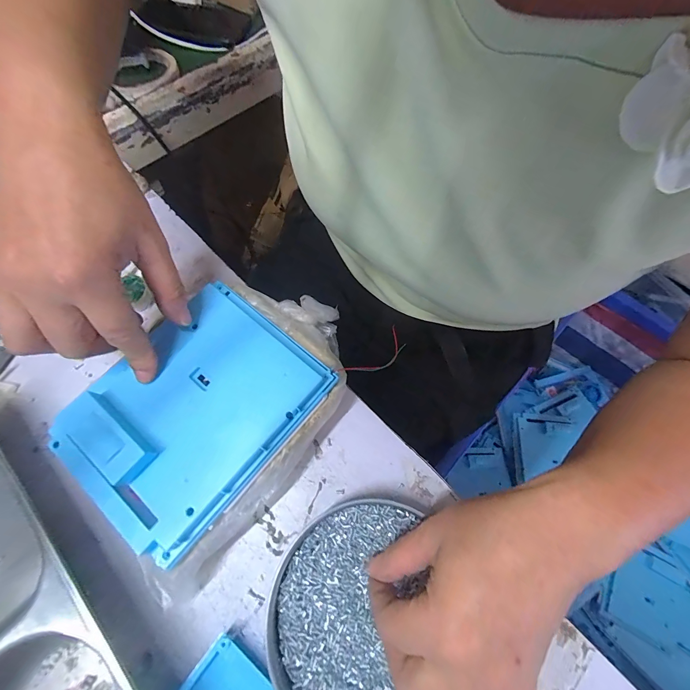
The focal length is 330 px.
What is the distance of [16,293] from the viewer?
0.165 meters

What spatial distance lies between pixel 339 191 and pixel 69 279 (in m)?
0.163

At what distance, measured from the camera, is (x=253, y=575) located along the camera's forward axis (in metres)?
0.236

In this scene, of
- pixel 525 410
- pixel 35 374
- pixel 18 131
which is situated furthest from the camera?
pixel 525 410

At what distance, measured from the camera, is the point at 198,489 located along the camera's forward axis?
0.670 ft

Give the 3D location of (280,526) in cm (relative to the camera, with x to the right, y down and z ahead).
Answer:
(-4.9, 13.8, 24.8)

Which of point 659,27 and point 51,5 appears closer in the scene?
point 659,27

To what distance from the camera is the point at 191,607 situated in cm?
22.9

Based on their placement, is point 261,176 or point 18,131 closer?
point 18,131

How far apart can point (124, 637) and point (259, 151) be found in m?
0.815

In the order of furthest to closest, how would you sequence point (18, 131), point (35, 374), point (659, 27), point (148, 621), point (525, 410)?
point (525, 410)
point (35, 374)
point (148, 621)
point (18, 131)
point (659, 27)

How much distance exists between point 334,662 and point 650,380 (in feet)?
0.986

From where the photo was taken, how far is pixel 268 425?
0.220m

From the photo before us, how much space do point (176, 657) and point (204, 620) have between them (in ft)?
0.082

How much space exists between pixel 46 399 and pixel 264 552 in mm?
228

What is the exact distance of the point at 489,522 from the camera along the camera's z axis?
176 millimetres

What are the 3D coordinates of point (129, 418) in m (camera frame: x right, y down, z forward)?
(-0.143, 0.049, 0.216)

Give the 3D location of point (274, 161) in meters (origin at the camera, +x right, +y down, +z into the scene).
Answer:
(-0.162, -0.424, 0.750)

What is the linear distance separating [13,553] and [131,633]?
4.16 inches

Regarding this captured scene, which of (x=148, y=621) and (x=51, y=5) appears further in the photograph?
(x=148, y=621)

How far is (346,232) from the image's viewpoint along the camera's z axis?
0.252 m

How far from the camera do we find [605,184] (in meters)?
0.153

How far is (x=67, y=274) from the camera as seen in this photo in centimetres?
15.8
